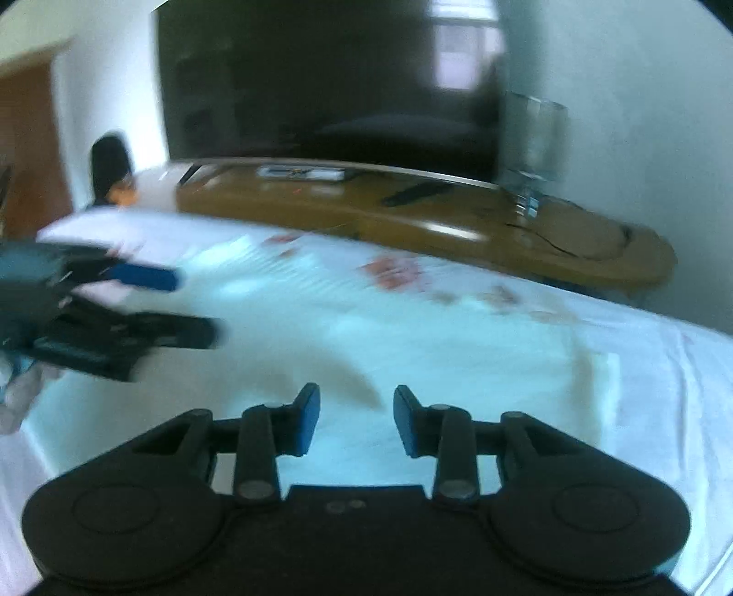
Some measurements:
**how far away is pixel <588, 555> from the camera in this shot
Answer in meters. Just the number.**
0.03

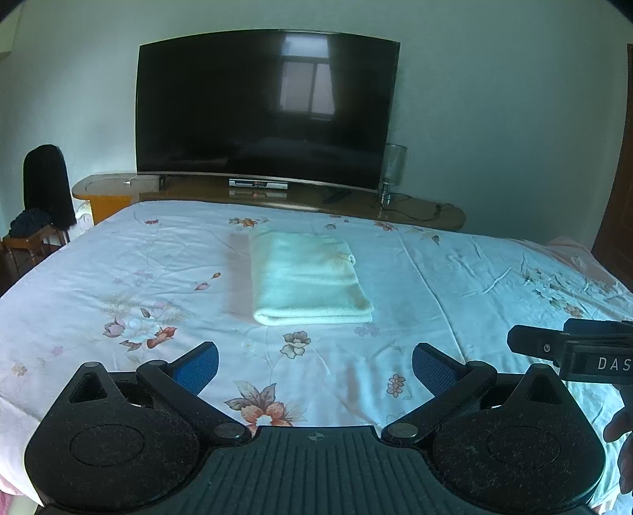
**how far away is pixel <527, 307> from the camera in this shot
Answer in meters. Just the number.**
0.55

